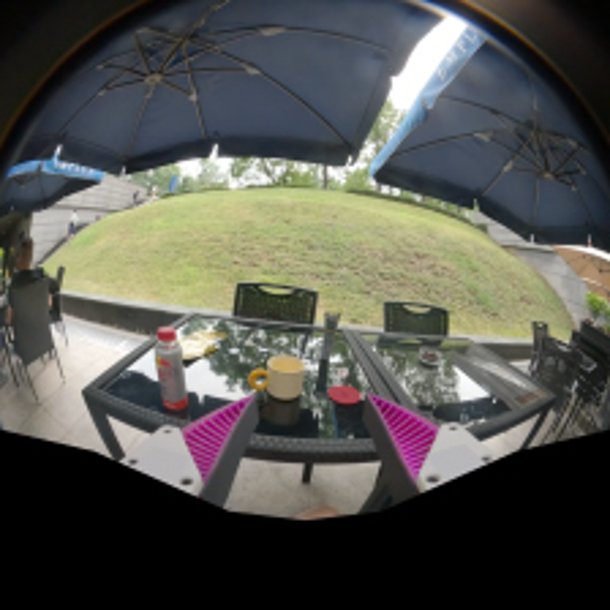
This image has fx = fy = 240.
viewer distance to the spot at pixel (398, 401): 554 millimetres
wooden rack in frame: no
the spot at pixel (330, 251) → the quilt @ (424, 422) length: not in this picture
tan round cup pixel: (284, 379)
